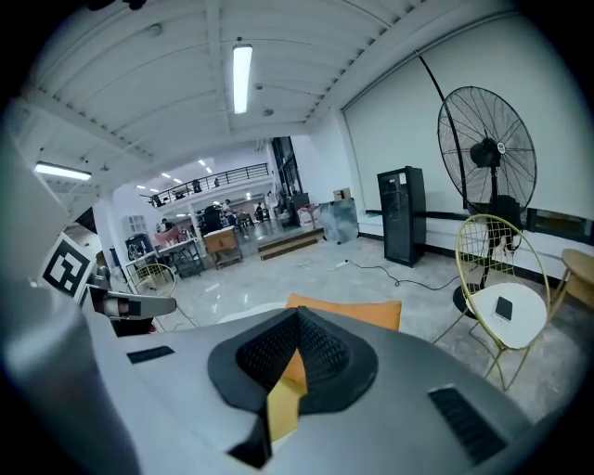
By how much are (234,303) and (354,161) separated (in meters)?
3.01

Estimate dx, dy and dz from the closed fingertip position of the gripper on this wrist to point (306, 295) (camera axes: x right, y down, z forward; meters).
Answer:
(0.089, 0.506, 1.255)

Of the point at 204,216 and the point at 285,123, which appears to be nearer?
the point at 285,123

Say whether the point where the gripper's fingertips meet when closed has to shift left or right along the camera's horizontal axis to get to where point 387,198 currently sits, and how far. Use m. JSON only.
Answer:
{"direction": "right", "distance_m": 0.974}

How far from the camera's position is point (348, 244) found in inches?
96.15

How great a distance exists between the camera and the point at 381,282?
4.058 feet

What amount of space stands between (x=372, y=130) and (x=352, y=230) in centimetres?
180.3

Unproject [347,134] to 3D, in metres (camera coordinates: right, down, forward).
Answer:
(0.939, -2.018, 2.256)

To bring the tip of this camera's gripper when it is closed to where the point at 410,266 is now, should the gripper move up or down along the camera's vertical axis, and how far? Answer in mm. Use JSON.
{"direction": "down", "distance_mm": 241}

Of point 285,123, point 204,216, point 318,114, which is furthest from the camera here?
point 204,216

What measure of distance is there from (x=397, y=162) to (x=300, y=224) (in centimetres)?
261.2

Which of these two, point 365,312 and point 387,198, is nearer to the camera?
point 365,312

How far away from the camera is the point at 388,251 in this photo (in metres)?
1.53

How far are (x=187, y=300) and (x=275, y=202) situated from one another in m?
7.51

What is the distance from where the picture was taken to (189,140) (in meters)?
2.18

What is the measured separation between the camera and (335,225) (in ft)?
8.14

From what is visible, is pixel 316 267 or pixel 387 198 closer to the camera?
pixel 387 198

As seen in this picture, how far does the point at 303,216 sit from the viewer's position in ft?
10.93

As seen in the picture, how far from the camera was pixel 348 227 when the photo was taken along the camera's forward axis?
2.55m

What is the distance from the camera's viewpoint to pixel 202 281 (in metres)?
2.24

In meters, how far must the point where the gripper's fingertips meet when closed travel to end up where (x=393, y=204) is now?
1.64

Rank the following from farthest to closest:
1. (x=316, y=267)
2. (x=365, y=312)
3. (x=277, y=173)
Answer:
(x=277, y=173) → (x=316, y=267) → (x=365, y=312)

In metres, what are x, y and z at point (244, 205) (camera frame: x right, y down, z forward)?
(-3.275, -2.094, 8.095)

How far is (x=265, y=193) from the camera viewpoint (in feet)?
28.20

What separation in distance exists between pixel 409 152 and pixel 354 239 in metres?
1.72

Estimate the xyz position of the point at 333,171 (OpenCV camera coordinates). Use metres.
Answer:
(0.760, -1.496, 2.831)

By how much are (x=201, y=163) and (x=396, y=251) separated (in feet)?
30.32
